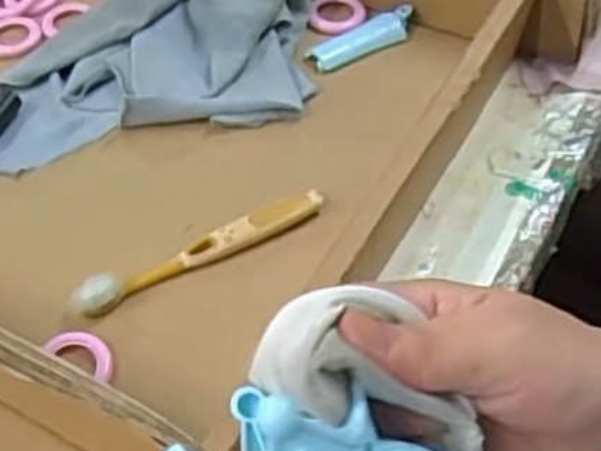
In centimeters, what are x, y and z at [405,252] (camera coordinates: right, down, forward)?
(5.2, 1.4, 45.4)

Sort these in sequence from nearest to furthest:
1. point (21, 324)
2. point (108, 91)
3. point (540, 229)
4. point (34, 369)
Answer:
point (34, 369)
point (21, 324)
point (540, 229)
point (108, 91)

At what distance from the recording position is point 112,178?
47.4 cm

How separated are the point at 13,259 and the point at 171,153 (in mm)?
109

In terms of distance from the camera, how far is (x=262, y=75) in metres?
0.51

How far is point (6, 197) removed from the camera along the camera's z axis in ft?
1.51

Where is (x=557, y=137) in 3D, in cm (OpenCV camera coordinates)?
(14.1, -4.8, 51.0)

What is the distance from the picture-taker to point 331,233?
450mm

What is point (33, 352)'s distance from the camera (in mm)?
347

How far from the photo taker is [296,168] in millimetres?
478

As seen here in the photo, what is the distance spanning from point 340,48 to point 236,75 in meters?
0.07

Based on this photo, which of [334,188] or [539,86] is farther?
[539,86]

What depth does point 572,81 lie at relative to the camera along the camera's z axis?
53.4cm

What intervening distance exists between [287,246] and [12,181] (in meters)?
0.16

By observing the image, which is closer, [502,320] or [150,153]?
[502,320]

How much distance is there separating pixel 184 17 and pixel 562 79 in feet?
0.73

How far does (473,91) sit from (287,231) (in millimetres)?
116

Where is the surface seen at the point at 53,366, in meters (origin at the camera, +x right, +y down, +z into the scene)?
(-0.099, 0.057, 0.342)

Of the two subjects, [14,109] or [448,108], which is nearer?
[448,108]

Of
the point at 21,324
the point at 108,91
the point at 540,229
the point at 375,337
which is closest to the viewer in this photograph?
the point at 375,337

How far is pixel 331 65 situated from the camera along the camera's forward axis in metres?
0.54

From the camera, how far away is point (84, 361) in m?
0.40

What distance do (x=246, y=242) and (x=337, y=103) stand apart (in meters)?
0.12
